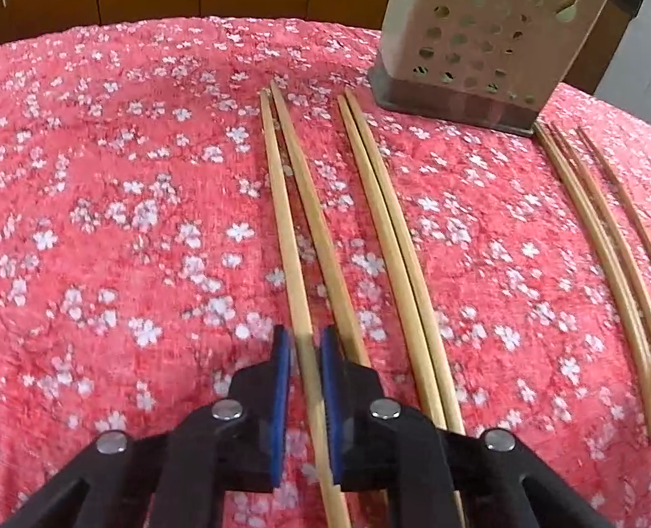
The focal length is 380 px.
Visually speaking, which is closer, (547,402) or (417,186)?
(547,402)

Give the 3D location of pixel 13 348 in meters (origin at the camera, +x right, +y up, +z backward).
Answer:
(-0.120, -0.035, -0.104)

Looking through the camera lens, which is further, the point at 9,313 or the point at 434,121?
the point at 434,121

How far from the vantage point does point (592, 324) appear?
0.155 meters

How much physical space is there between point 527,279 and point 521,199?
0.193 ft

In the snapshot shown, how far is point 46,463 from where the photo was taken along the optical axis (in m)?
0.086

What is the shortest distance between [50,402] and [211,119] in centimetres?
16.5

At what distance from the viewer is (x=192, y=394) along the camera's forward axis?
4.48 inches

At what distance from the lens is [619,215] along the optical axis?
8.50 inches

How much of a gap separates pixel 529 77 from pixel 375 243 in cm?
16.7

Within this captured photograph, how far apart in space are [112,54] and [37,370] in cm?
24.5

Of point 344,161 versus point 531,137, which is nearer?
point 344,161

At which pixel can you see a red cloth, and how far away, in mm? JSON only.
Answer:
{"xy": [62, 226], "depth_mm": 138}

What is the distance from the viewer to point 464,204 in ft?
0.606

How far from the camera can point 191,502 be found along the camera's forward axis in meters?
0.052

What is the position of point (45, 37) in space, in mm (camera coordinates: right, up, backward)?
(-277, 225, -242)

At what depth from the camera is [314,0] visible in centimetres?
105.9

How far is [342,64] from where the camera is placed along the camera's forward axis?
25.0cm
